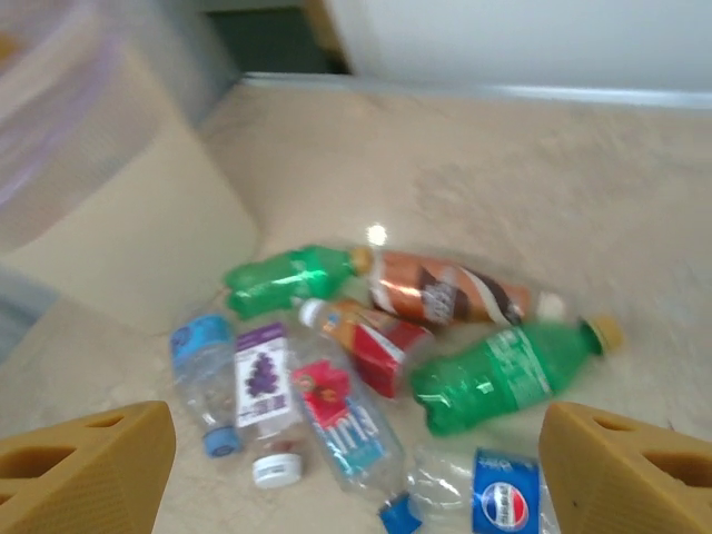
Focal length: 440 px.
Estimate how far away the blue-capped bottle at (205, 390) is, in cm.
44.3
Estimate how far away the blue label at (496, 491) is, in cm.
27.3
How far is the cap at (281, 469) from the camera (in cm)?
36.1
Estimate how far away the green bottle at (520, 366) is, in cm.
32.7
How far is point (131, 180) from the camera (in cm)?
37.9
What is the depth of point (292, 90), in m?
0.742
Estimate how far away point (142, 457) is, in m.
0.083
